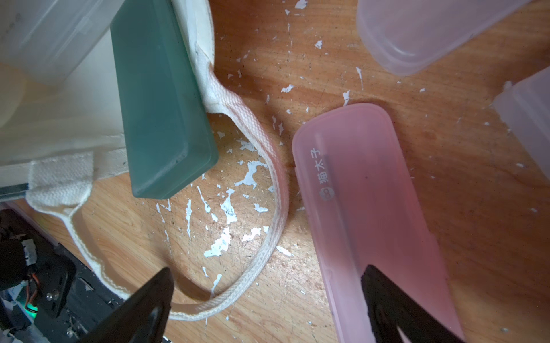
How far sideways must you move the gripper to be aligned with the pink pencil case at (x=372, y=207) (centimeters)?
7.8 cm to the right
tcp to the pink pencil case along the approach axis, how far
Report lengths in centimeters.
Approximately 5.7 cm
